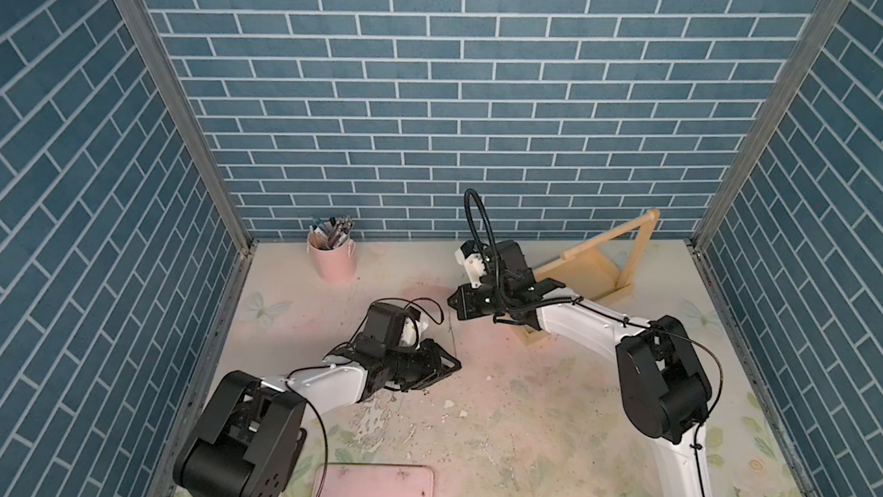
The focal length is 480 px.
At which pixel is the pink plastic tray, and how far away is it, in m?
(344, 493), 0.821 m
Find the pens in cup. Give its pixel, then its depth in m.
(335, 232), 1.021 m
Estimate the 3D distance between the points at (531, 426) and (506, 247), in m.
0.36
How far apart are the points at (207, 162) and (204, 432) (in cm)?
76.2
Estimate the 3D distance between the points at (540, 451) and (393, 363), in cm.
33.3
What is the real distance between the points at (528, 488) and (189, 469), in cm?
57.4
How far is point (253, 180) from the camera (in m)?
1.13
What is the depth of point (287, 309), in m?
1.10
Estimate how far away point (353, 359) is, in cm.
69.2
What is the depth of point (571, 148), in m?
1.06
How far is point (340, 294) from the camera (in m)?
1.12
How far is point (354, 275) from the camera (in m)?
1.16
